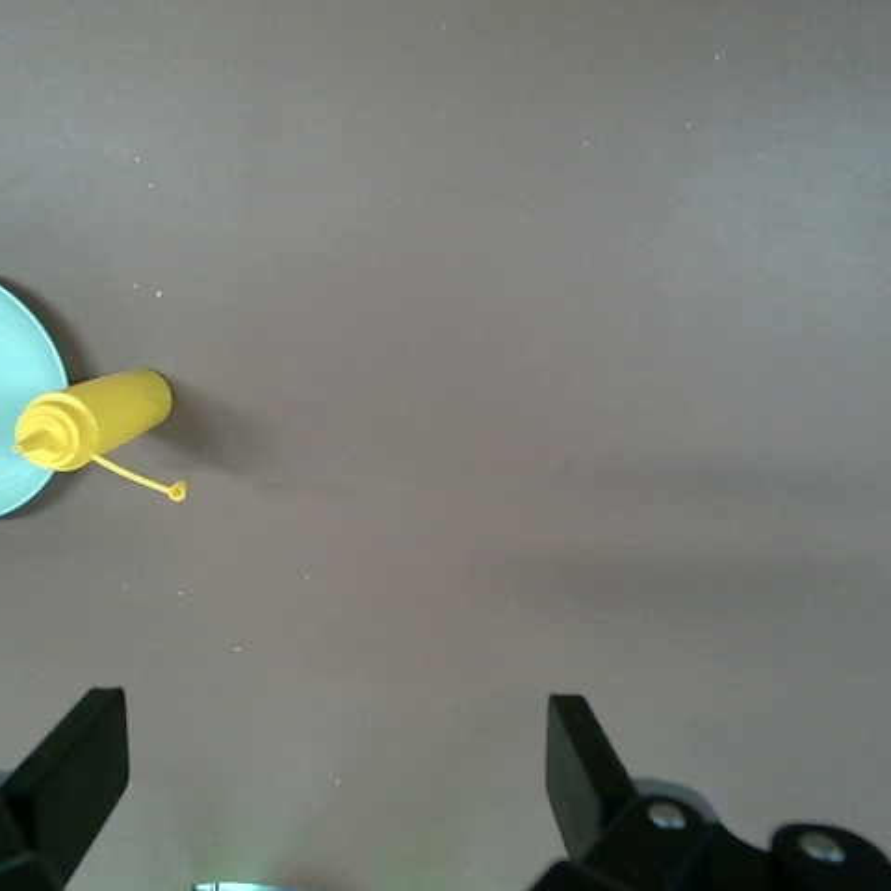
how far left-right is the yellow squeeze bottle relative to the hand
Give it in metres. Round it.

0.17 m left.

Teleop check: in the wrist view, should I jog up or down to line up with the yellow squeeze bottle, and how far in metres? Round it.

0.04 m up.

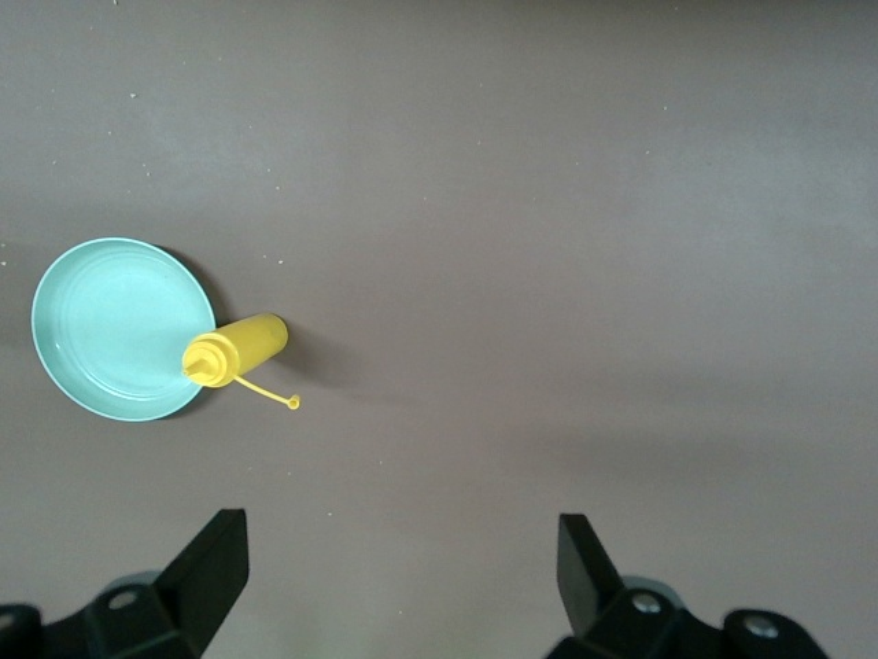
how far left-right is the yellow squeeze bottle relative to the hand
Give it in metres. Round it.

0.17 m left.

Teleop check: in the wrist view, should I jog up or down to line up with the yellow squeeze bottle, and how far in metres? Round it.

0.01 m up.

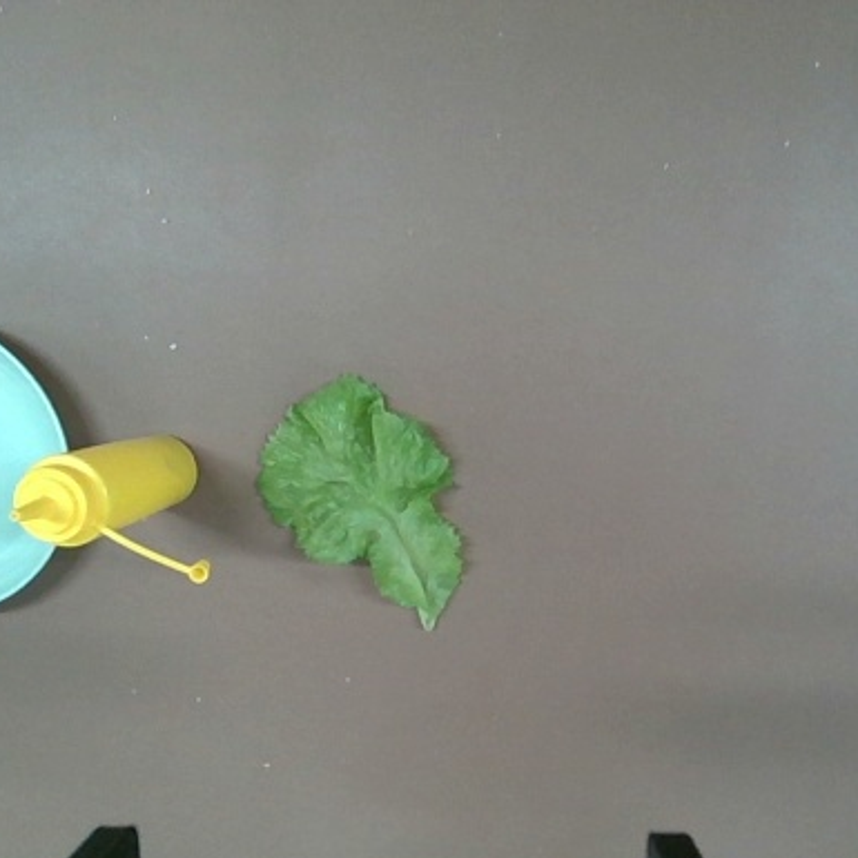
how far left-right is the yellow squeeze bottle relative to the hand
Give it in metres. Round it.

0.17 m left.

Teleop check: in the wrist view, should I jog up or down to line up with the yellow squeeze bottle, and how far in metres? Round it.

0.05 m up.

